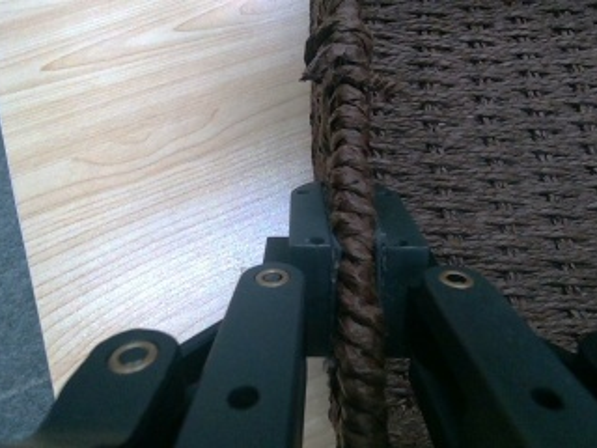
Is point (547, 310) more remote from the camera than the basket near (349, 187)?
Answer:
Yes
